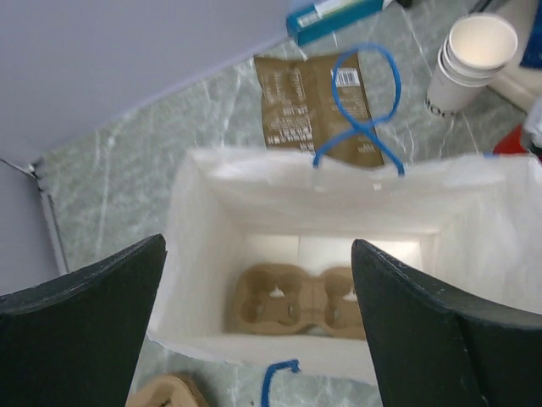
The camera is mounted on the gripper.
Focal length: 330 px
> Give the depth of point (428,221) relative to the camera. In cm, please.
From where the picture was taken, point (428,221) is about 38.4 centimeters away.
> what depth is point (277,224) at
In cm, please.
In camera coordinates, point (277,224) has a depth of 46.6 centimeters.
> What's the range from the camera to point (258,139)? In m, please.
In camera coordinates, point (258,139) has a depth of 0.593 meters.
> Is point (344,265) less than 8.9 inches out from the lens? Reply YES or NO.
NO
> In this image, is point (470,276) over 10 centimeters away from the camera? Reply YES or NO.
YES
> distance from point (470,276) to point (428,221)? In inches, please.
Point (470,276) and point (428,221) are 2.9 inches apart.
